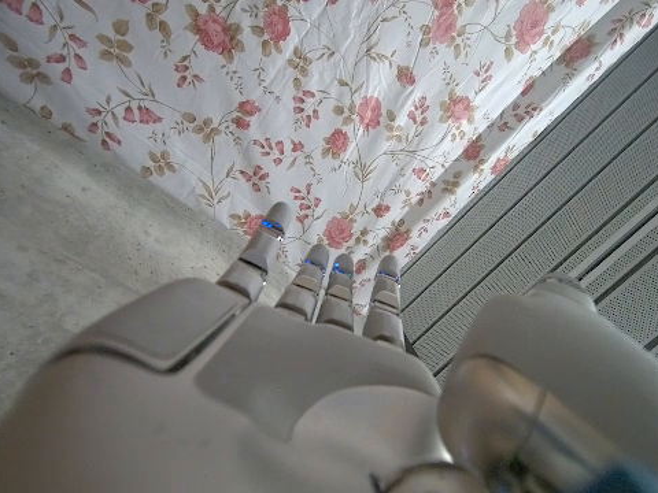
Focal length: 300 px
Measure the spot at pixel <7, 206> to the floral curtain near <318, 95>, straight line. No need to be exact.
Answer:
52cm
need distance the spot at pixel <369, 167> to the spot at pixel <572, 189>
No need to be exact.
Answer:
127cm
Which has more distance from the camera: the spot at pixel <549, 159> or the floral curtain near <318, 95>?
Answer:
the spot at pixel <549, 159>
What depth does the camera see the spot at pixel <572, 189> at? No need to be exact.
Answer:
139cm
